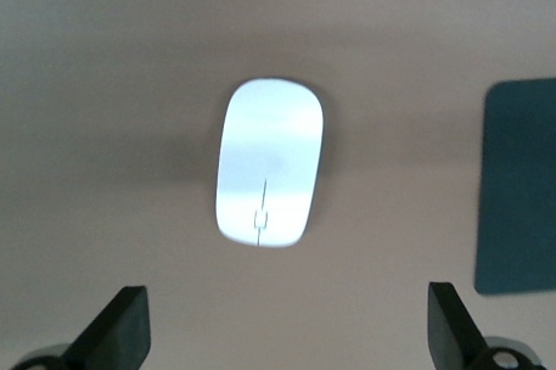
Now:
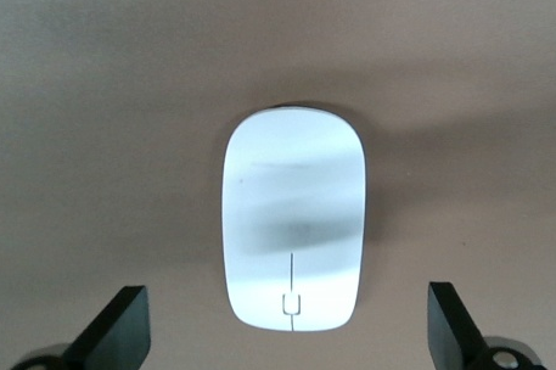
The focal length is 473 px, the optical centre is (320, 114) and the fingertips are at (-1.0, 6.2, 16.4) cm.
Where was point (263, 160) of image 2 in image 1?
[254, 113]
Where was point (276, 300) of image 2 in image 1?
[250, 214]
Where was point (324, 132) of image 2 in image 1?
[298, 98]
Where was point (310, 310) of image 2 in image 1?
[273, 226]
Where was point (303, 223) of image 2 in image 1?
[276, 159]
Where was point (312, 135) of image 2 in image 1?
[289, 100]
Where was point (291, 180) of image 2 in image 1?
[272, 129]
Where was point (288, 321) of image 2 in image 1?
[256, 235]
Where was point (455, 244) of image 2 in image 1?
[381, 188]
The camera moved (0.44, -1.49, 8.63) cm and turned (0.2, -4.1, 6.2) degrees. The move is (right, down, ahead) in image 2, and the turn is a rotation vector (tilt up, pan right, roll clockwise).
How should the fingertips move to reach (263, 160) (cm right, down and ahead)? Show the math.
In image 1: (254, 113)
Lens distortion: small
With the camera's turn undone = (254, 113) rotated by (-0.2, 4.1, -6.2) degrees = (289, 120)
Disparity in y = 120 − 160 = -40 px
Pixels from centre = 120 − 114 = 6 px
Depth = (focal length × move down − pixels from centre × move ahead) / disparity = (473 × (-1.49) − 6 × 8.63) / (-40) = (-704.77 − 51.78) / (-40) = -756.55 / (-40) = 18.9 cm
Right of the camera = (x − centre x) × depth / focal length = (263 − 320) × 18.9 / 473 = -2.3 cm
Down from the camera = (y − centre y) × depth / focal length = (160 − 114) × 18.9 / 473 = 1.8 cm
Offset = (right, down, depth) − fingertips = (-2.3, 1.8, 18.9) − (-1.0, 6.2, 16.4) = (-1.3, -4.4, 2.5) cm
Between the fingers? no
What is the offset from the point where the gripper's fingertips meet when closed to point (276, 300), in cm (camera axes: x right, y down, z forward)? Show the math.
In image 1: (250, 214)
Lens distortion: small
With the camera's turn undone = (250, 214) rotated by (-0.2, 4.1, -6.2) degrees = (295, 220)
Disparity in y = 220 − 300 = -80 px
Pixels from centre = 220 − 114 = 106 px
Depth = (focal length × move down − pixels from centre × move ahead) / disparity = (473 × (-1.49) − 106 × 8.63) / (-80) = (-704.77 − 914.78) / (-80) = -1619.55 / (-80) = 20.2 cm
Right of the camera = (x − centre x) × depth / focal length = (276 − 320) × 20.2 / 473 = -1.9 cm
Down from the camera = (y − centre y) × depth / focal length = (300 − 114) × 20.2 / 473 = 7.9 cm
Offset = (right, down, depth) − fingertips = (-1.9, 7.9, 20.2) − (-1.0, 6.2, 16.4) = (-0.9, 1.7, 3.8) cm
Between the fingers? no
